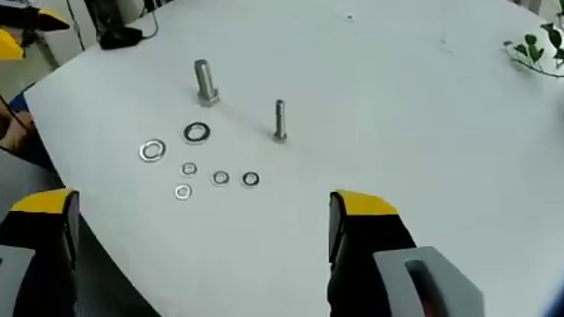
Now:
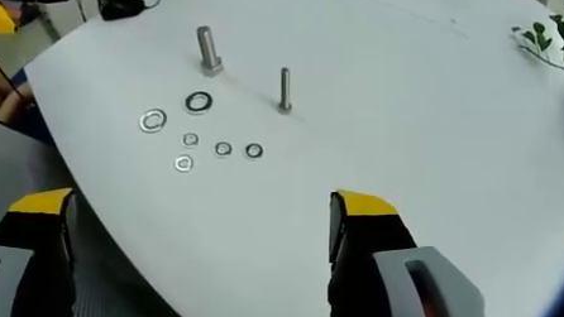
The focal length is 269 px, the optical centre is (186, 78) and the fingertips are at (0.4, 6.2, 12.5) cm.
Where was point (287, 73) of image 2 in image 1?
[282, 105]
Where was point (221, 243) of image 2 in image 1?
[220, 267]
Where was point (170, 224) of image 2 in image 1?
[169, 249]
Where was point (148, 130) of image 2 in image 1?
[148, 160]
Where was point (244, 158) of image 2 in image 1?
[241, 186]
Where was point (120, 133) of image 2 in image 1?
[120, 162]
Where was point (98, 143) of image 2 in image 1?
[98, 171]
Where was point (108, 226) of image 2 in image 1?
[108, 249]
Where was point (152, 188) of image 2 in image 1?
[152, 216]
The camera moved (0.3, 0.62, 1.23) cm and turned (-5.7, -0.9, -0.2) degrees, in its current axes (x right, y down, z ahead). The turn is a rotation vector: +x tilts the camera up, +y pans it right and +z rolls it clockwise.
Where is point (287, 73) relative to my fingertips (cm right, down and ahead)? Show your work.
Match in image 1: (282, 105)
Lens distortion: small
With the camera's turn undone = (282, 105) rotated by (5.7, 0.9, 0.2) degrees = (286, 79)
Shift in y = 79 - 73 = 6 px, too small to triangulate
Depth by eye ≈ 26.1 cm
Right of the camera ≈ 10.3 cm
Down from the camera ≈ -0.5 cm
Offset = (right, down, depth) - fingertips = (10.3, -0.5, 26.1) - (0.4, 6.2, 12.5) = (9.9, -6.7, 13.6) cm
If I closed now, would that point be between the fingertips? no
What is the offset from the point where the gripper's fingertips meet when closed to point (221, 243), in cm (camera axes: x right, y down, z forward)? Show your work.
Match in image 1: (220, 267)
Lens distortion: too large to triangulate
Depth by eye ≈ 20.7 cm
Right of the camera ≈ 3.2 cm
Down from the camera ≈ 14.7 cm
Offset = (right, down, depth) - fingertips = (3.2, 14.7, 20.7) - (0.4, 6.2, 12.5) = (2.8, 8.5, 8.2) cm
If I closed now, would that point be between the fingertips? no
